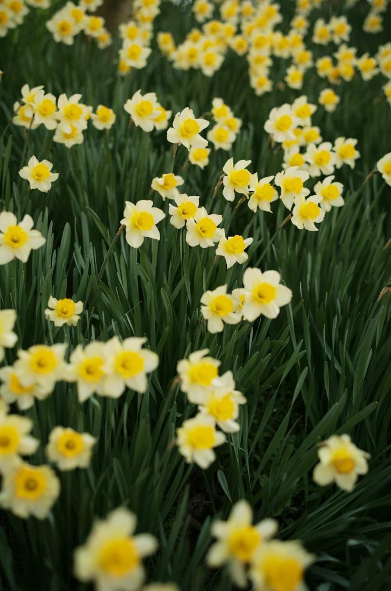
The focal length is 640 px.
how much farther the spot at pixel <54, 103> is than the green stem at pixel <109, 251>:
0.21m
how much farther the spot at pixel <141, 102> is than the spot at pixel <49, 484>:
0.68m
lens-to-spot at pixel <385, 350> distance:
1.24m
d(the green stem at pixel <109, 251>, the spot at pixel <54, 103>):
0.43m
